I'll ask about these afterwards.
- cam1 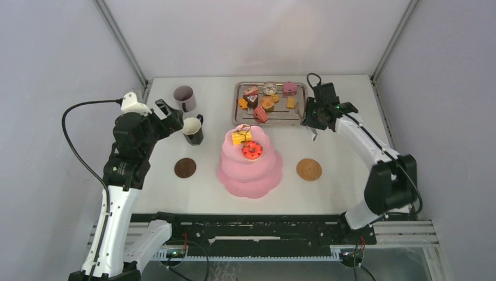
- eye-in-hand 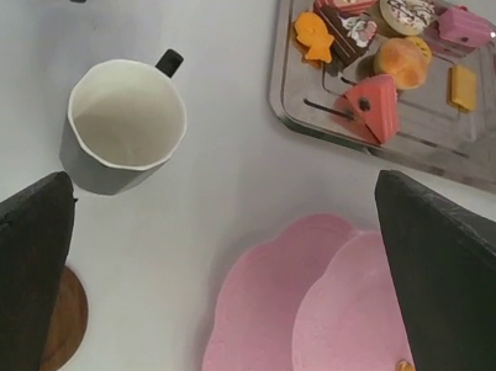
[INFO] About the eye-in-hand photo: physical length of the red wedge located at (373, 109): 2.8 inches
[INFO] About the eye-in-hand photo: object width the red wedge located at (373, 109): 1.9 inches
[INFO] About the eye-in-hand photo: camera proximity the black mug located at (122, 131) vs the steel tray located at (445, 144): The black mug
